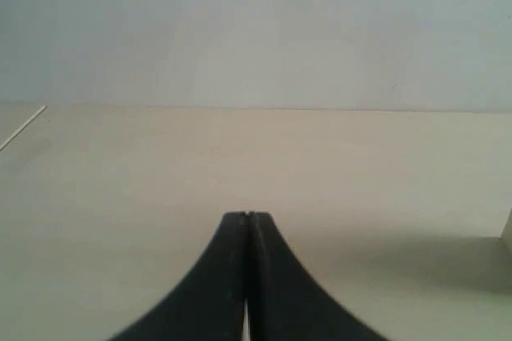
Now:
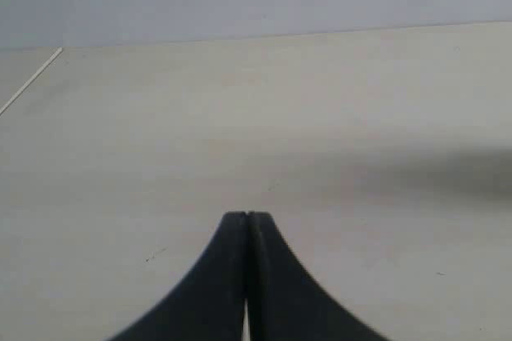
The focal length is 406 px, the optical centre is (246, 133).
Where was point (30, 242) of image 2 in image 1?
out of view
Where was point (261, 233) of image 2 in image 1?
on the gripper
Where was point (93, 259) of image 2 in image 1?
[60, 331]
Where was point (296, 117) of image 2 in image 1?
[265, 192]
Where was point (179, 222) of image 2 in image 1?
[147, 296]
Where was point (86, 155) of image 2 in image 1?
[61, 220]
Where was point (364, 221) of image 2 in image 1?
hidden
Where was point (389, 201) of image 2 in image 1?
[345, 284]
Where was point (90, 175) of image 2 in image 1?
[63, 242]
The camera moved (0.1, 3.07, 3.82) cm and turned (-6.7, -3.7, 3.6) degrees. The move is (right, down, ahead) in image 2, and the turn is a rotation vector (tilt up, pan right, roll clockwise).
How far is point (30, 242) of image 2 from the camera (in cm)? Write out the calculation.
In image 1: out of view, so can't triangulate
Estimated depth ≈ 35.4 cm
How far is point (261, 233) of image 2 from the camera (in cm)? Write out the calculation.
In image 1: it moves with the camera, so can't triangulate
Estimated depth ≈ 10.0 cm
